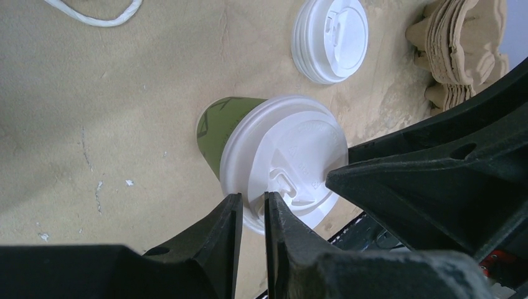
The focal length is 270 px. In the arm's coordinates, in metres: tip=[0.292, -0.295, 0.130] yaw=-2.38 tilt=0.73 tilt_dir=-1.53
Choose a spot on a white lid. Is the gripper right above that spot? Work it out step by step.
White lid: pixel (330, 27)
Where the gripper would land: (254, 197)
Offset right in the picture ≈ 0.124 m
Offset up in the picture ≈ 0.104 m
Picture right, in the arm's axes = (cos(yaw), sin(yaw)) = (cos(-2.38), sin(-2.38)) = (-0.724, -0.690)
Picture up, in the arm's axes = (-sin(yaw), cos(yaw)) = (0.690, -0.724)
Move = offset right × picture right + offset up × picture up = 0.124 × (-0.724, -0.690) + 0.104 × (0.690, -0.724) = (-0.018, -0.161) m
Target = tip + move = (0.292, -0.295) + (-0.018, -0.161) = (0.274, -0.456) m
Distance to move = √((-0.018)² + (-0.161)²) = 0.162 m
Lined up (within 0.02 m)? 0.162 ≥ 0.02, so no
